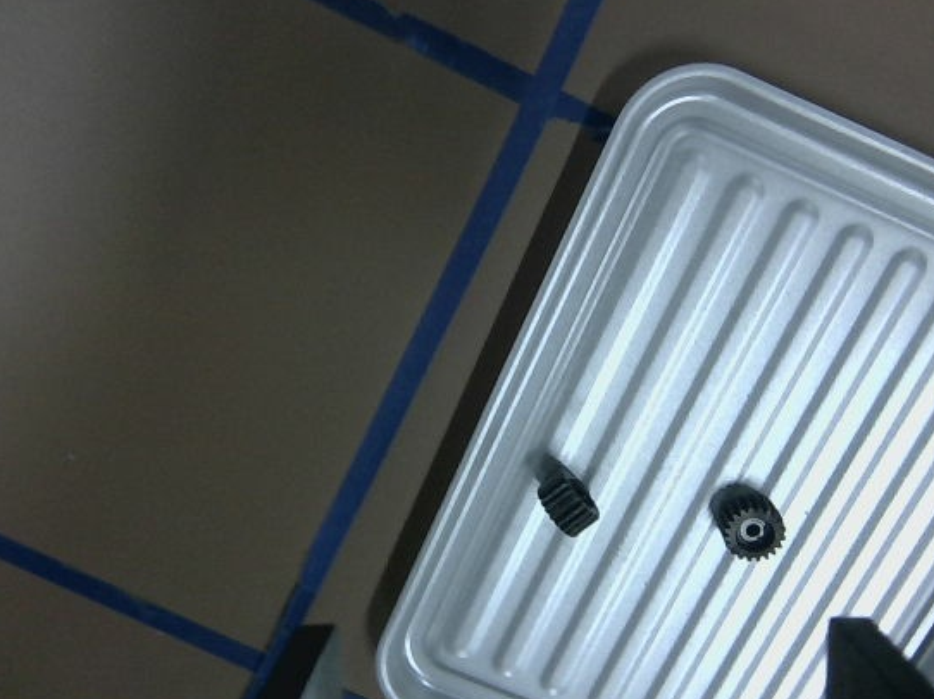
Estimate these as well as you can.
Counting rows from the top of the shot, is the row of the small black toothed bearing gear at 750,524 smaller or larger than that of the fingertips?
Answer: Smaller
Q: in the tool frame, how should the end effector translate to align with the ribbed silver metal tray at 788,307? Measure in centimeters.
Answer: right by 8.0; up by 6.0
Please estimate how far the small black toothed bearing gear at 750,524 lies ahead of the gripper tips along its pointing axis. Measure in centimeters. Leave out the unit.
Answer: 12.6
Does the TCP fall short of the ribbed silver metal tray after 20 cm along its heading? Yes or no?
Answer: No
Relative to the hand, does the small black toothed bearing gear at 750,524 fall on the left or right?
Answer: right
